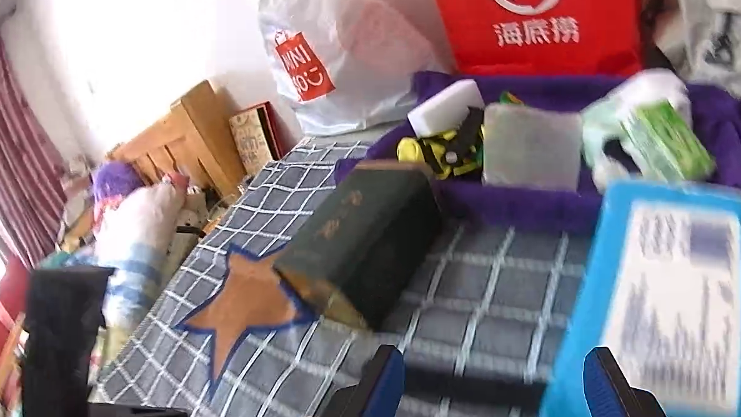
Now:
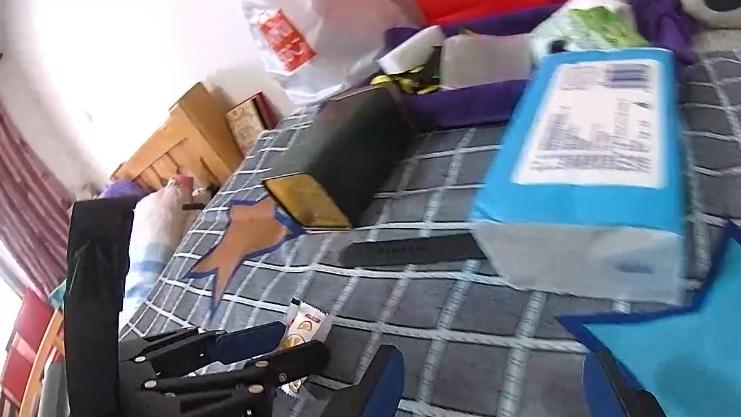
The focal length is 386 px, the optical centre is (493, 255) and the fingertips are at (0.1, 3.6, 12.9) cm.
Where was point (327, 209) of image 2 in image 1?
[344, 305]
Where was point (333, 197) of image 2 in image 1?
[354, 302]
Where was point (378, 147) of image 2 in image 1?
[408, 242]
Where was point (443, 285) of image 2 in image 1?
out of view
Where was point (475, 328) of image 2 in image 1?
out of view
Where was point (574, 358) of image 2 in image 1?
out of view
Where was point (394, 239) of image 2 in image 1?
[425, 368]
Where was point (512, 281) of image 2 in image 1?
out of view
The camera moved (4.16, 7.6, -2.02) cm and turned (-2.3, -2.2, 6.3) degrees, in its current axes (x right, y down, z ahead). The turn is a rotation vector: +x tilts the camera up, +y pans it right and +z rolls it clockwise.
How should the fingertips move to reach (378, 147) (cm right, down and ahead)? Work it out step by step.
In image 1: (408, 242)
Lens distortion: too large to triangulate
Estimated depth ~ 30.0 cm
Right of the camera ~ -9.5 cm
Down from the camera ~ -9.0 cm
From the fingertips = (right, down, depth) - fingertips = (-9.5, -9.0, 30.0) - (0.1, 3.6, 12.9) = (-9.6, -12.6, 17.1) cm
Between the fingers? no
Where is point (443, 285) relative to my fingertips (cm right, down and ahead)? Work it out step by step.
In image 1: out of view, so can't triangulate
Estimated depth ~ 22.1 cm
Right of the camera = (x - centre x) * depth / focal length = (443 - 493) * 22.1 / 386 = -2.9 cm
Down from the camera = (y - centre y) * depth / focal length = (285 - 255) * 22.1 / 386 = 1.7 cm
From the fingertips = (right, down, depth) - fingertips = (-2.9, 1.7, 22.1) - (0.1, 3.6, 12.9) = (-3.0, -1.9, 9.2) cm
Between the fingers? no
